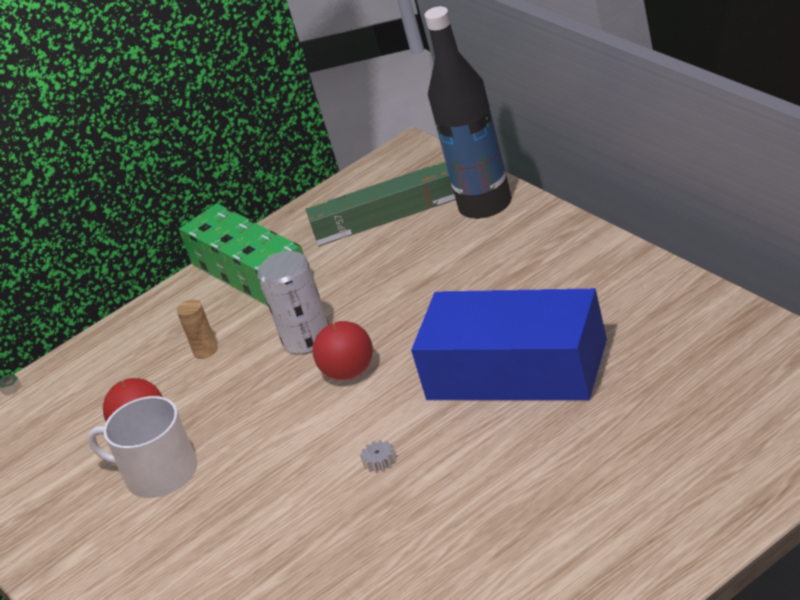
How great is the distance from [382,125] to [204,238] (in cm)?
124.1

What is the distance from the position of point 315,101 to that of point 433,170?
1.640 feet

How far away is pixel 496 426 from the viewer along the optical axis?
7.240ft

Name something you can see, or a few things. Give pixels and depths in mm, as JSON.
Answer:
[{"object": "cylinder", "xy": [197, 329], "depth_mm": 2424}, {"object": "gear", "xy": [378, 456], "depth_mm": 2191}]

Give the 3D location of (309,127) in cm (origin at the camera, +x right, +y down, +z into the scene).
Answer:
(-14.7, -28.1, 305.3)

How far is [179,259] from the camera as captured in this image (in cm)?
299.3

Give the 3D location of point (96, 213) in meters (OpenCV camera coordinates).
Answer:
(-0.464, -0.132, 2.867)

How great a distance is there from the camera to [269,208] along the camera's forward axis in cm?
306.5

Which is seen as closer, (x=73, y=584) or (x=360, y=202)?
(x=73, y=584)

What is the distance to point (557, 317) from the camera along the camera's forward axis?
221.0 cm

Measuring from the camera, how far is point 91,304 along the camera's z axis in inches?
115.07

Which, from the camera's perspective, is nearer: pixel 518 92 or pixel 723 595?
pixel 723 595

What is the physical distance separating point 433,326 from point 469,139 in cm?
33.7

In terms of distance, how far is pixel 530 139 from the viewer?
8.773 feet

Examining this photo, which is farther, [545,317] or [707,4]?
[707,4]

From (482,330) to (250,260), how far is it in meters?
0.408

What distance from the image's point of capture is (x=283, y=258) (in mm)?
2371

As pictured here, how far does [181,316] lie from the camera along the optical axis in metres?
2.414
